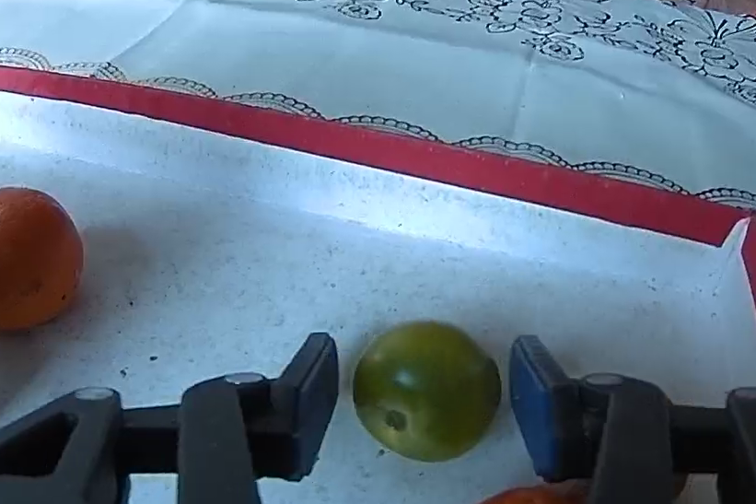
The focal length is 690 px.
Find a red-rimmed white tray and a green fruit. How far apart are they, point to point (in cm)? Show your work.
Red-rimmed white tray: pixel (238, 231), depth ≈ 22.0 cm
Green fruit: pixel (426, 389), depth ≈ 14.5 cm
Offset across the image ≈ 6.8 cm
Depth offset = 22.0 − 14.5 = 7.5 cm
Straight-line distance = √(offset across the image² + depth offset²) = √(6.8² + 7.5²) = 10.1 cm
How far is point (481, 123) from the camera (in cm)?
30.3
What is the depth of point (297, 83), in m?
0.32
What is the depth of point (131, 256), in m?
0.21
